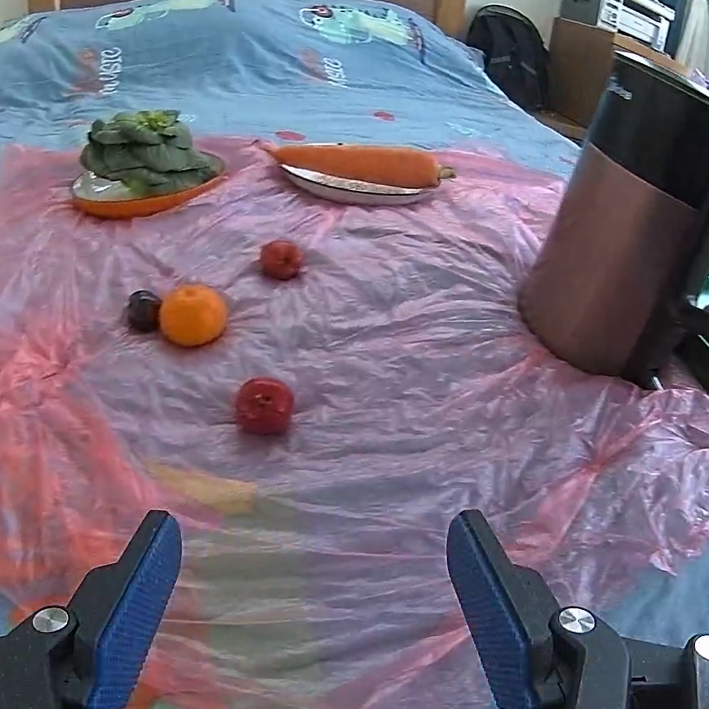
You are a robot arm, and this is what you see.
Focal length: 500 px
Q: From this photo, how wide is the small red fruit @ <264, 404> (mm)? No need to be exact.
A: 32 mm.
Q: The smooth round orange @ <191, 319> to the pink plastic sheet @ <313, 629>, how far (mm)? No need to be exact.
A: 208 mm.
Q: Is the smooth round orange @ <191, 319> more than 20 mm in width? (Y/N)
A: Y.
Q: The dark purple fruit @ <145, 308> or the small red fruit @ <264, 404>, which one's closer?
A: The small red fruit.
